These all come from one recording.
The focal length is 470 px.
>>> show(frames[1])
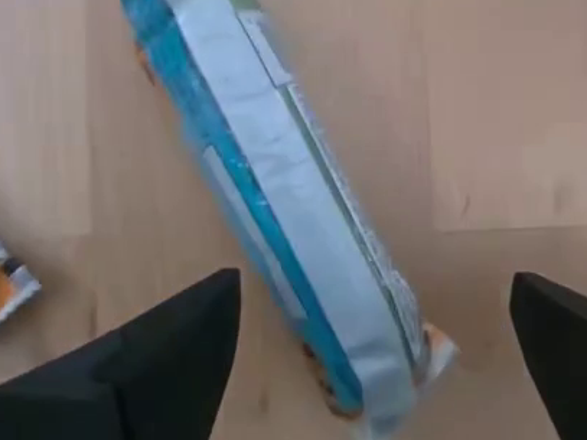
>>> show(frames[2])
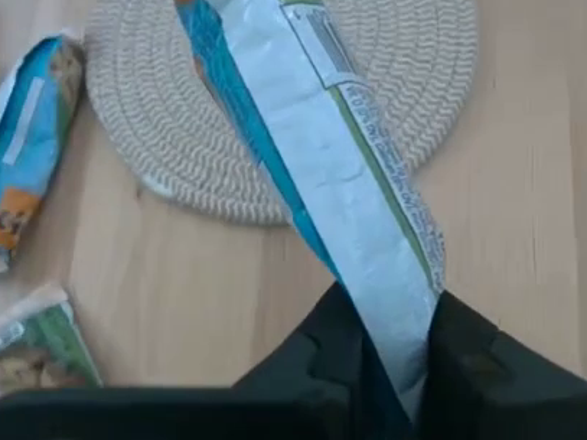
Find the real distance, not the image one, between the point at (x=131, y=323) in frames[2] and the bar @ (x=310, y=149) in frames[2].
171mm

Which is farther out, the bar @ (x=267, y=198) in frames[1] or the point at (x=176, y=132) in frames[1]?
the point at (x=176, y=132) in frames[1]

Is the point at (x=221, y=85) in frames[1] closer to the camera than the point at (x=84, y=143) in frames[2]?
yes

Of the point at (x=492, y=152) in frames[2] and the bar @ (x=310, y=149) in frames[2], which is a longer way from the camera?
the point at (x=492, y=152) in frames[2]

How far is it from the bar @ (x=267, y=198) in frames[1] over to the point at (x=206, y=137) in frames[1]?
22mm

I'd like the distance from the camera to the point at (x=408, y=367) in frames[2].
80mm

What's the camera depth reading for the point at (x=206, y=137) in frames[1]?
114mm

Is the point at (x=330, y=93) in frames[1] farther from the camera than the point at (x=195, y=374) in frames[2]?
no

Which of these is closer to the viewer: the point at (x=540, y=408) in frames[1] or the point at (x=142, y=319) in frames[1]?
the point at (x=142, y=319) in frames[1]

